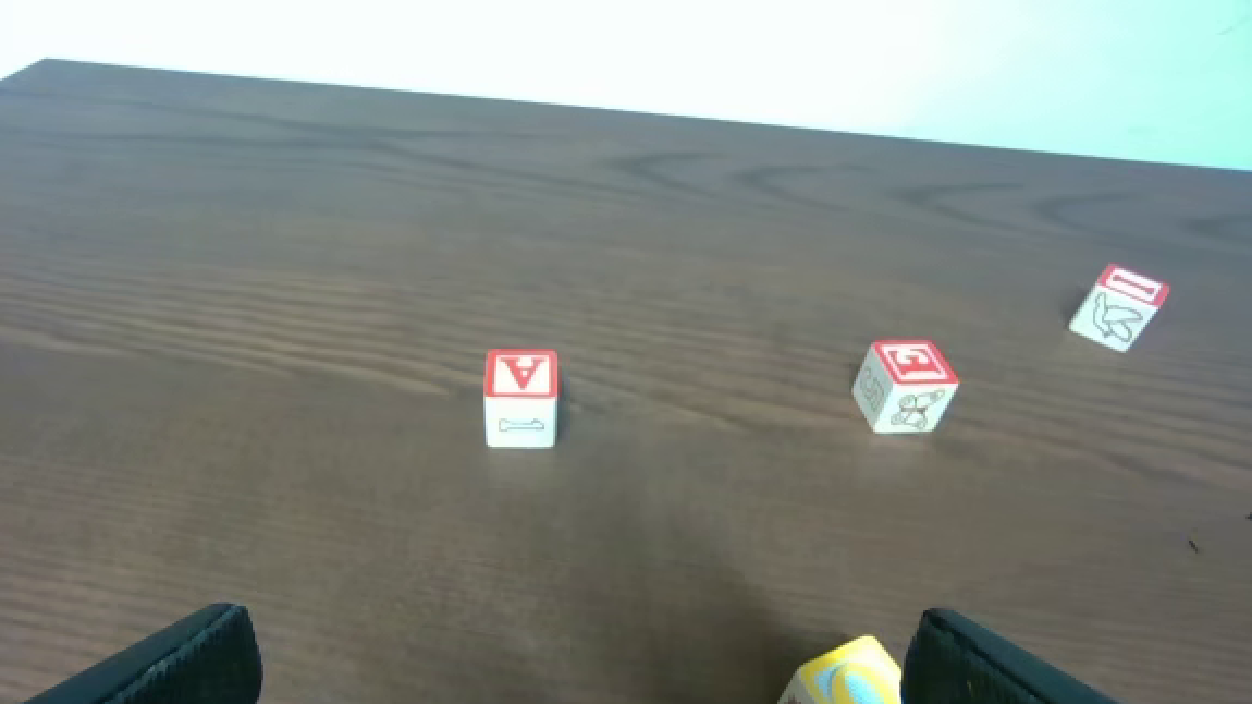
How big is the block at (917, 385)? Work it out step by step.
Physical size ≈ 4.3 cm
Opposite edges: (854, 385), (956, 385)
Apparent size = 956 − 854 = 102 px
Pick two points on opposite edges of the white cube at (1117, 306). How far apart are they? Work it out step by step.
Physical size ≈ 3.1 cm
Opposite edges: (1093, 290), (1146, 325)
Apparent size = √((1146 − 1093)² + (325 − 290)²) = 64 px
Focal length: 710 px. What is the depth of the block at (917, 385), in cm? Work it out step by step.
Distance = focal length × physical size ÷ apparent size = 710 × 4.3 ÷ 102 = 29.9 cm
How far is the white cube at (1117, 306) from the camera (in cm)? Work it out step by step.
Distance = focal length × physical size ÷ apparent size = 710 × 3.1 ÷ 64 = 34.4 cm
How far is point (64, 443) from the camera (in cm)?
29.7
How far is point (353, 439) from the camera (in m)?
0.307
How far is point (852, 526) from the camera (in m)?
0.286
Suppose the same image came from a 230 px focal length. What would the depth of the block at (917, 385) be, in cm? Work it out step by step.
Distance = focal length × physical size ÷ apparent size = 230 × 4.3 ÷ 102 = 9.7 cm
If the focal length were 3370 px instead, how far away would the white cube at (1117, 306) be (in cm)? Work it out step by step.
Distance = focal length × physical size ÷ apparent size = 3370 × 3.1 ÷ 64 = 163.2 cm
